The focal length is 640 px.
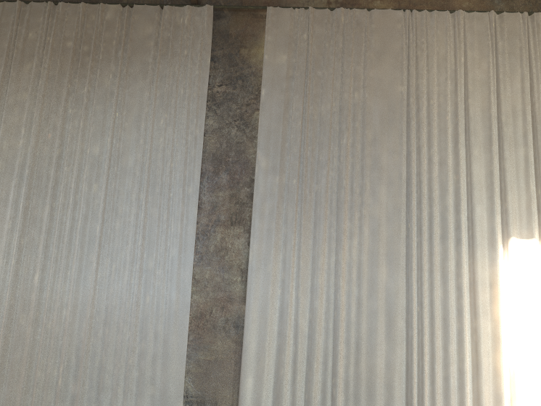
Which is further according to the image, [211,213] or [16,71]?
[16,71]

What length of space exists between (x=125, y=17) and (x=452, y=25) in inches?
234

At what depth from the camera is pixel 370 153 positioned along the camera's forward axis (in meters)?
11.0

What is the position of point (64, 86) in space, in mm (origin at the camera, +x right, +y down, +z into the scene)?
(-3693, -2077, 11511)

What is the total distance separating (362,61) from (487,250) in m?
3.95

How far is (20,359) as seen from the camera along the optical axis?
387 inches

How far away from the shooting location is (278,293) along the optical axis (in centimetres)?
1024

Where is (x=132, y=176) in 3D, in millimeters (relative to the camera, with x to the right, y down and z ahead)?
(-2363, -453, 10902)

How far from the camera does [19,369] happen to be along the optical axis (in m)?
9.77

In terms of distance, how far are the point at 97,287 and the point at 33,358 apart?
1.49 m

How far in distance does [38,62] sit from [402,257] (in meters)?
7.32

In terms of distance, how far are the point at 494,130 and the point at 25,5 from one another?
8799 millimetres

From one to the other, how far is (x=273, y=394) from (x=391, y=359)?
1913 millimetres

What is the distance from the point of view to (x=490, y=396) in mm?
9592

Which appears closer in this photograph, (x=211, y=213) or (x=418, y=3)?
(x=211, y=213)

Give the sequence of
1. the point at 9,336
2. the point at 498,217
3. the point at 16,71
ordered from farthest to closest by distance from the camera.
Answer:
the point at 16,71 > the point at 498,217 > the point at 9,336

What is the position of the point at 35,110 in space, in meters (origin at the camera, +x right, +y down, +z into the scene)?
(-4.14, -1.62, 11.30)

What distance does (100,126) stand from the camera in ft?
36.9

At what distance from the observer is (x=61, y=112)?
11.3 m

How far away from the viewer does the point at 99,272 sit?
33.9 ft

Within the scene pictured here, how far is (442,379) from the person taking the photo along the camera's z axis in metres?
9.70

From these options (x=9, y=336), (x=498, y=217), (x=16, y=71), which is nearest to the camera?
(x=9, y=336)

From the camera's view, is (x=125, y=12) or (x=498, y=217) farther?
(x=125, y=12)
